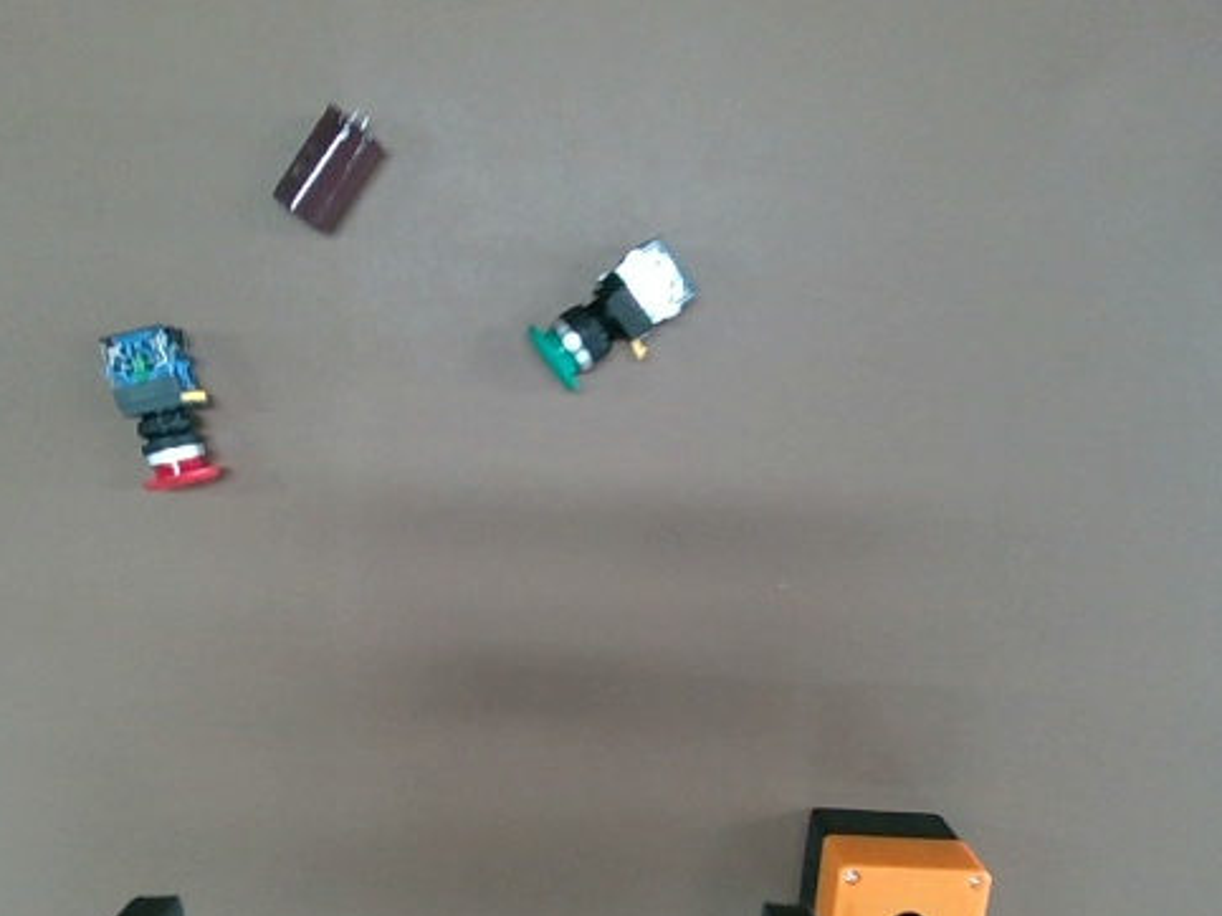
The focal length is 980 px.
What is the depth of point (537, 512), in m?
0.516
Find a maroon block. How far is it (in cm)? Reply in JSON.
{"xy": [340, 158], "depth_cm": 45.6}
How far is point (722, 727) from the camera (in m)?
0.541
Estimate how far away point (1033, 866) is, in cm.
55.6
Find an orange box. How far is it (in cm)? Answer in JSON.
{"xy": [901, 904], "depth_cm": 49.9}
